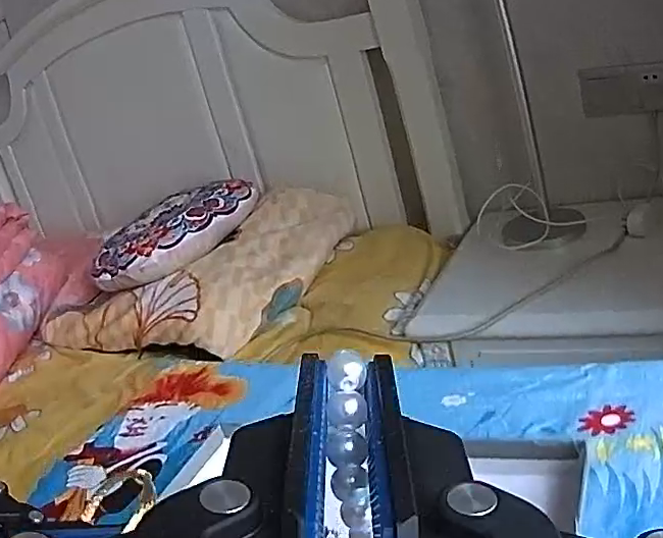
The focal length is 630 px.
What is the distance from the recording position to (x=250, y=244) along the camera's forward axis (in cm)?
116.1

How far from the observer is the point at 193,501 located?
0.260 ft

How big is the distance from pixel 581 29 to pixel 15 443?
1191 mm

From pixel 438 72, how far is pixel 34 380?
99.3 cm

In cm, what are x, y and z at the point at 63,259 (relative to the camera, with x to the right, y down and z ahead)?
(-64.8, -1.6, 142.7)

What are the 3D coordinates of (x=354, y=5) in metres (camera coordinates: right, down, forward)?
(0.044, -0.512, 1.149)

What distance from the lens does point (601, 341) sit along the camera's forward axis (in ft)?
2.590

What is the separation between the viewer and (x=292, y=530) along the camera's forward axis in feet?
0.253

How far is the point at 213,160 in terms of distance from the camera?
143.6 centimetres

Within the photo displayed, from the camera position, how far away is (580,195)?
1113mm

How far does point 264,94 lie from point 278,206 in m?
0.246

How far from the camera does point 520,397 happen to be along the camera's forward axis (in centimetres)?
47.5

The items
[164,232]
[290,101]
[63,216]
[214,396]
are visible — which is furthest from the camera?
[63,216]

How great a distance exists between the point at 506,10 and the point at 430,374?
69.2 centimetres

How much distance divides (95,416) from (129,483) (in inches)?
19.20

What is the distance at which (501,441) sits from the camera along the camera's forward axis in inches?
15.61

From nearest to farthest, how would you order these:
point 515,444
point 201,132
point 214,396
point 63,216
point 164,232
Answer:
point 515,444, point 214,396, point 164,232, point 201,132, point 63,216

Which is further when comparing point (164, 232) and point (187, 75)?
point (187, 75)

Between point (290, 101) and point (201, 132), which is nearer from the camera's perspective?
point (290, 101)

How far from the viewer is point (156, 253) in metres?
1.116

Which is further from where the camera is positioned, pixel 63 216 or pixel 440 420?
pixel 63 216

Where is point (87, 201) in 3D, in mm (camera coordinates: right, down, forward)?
(-712, -189, 1725)

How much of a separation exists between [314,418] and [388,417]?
0.012 m
